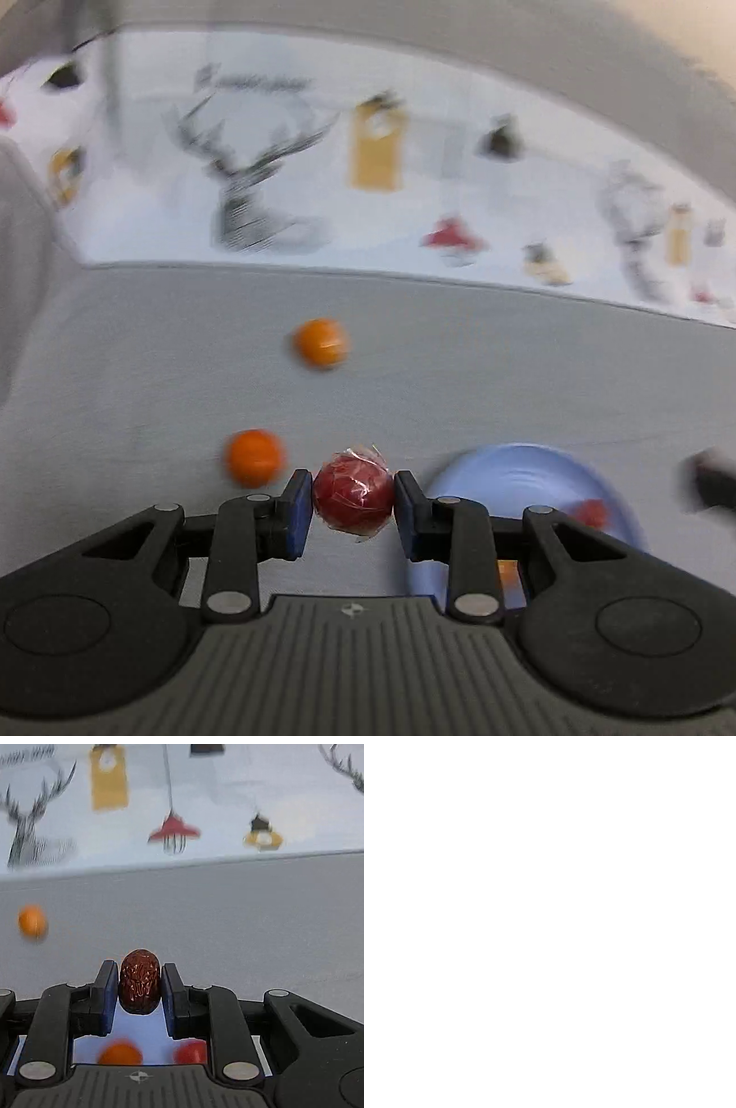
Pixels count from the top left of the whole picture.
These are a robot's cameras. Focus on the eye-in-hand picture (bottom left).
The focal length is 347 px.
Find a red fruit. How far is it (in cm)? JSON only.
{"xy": [191, 1051], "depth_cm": 25.0}
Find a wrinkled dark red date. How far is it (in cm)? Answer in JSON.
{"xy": [140, 981], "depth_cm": 13.5}
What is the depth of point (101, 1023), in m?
0.096
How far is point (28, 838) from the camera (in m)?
0.565
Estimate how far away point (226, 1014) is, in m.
0.084
